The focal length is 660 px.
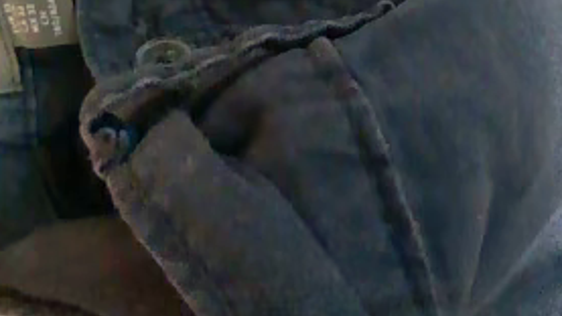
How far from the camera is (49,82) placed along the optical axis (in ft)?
0.636

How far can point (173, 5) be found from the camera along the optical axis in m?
0.206

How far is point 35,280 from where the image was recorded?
18.0 centimetres

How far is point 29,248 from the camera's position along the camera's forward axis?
185mm

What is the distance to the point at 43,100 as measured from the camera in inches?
7.62

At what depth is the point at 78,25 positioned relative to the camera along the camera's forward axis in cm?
19.2

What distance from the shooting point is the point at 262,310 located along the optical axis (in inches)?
3.45

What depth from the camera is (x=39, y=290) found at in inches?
7.07

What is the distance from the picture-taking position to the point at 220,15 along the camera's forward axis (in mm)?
212
